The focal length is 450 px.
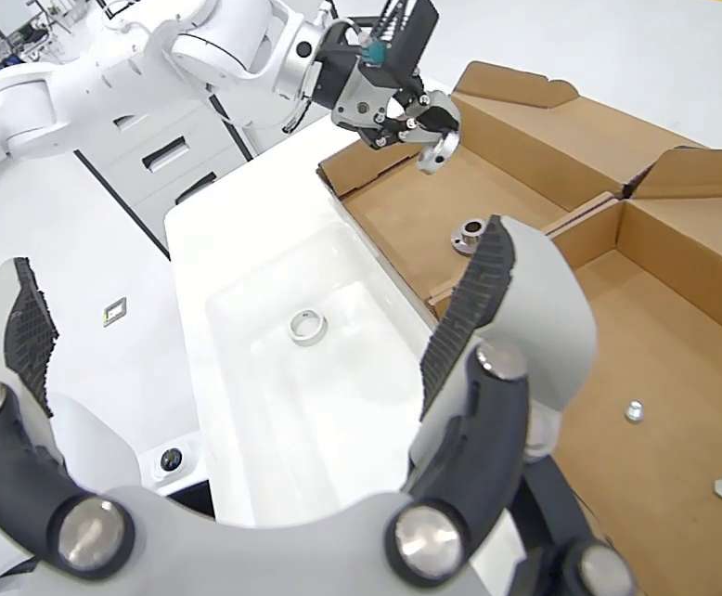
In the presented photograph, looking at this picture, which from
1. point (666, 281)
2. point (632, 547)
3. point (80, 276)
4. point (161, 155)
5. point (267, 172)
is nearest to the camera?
point (632, 547)

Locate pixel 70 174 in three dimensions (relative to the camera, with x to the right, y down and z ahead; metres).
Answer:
(-2.116, -0.855, 2.809)

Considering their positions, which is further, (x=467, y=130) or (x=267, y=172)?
(x=267, y=172)

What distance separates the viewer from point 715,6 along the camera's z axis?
69.22 inches

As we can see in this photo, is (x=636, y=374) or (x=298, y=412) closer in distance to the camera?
(x=636, y=374)

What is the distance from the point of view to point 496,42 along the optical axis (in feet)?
6.930

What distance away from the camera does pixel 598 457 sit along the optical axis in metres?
0.411

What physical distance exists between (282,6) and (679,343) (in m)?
0.472

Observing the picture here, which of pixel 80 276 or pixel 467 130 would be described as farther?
pixel 80 276

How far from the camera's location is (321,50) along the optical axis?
384 millimetres

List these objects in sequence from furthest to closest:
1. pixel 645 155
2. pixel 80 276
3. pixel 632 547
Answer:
pixel 80 276, pixel 645 155, pixel 632 547

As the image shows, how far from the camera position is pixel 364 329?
21.52 inches

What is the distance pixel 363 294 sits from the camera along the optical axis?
0.580 metres

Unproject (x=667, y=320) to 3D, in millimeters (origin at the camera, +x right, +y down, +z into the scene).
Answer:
(274, 20, 461)

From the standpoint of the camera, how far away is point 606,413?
1.408ft

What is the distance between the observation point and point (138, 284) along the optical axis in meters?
1.756

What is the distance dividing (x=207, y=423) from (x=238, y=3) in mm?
454

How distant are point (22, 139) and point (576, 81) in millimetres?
1928

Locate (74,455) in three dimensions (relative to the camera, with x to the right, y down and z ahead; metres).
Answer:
(-0.312, 0.176, 0.454)

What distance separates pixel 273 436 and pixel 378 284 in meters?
0.218

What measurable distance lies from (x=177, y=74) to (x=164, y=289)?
144.4 cm

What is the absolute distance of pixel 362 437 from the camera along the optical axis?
47.4 centimetres

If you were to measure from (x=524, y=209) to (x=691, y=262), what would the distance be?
0.606 ft
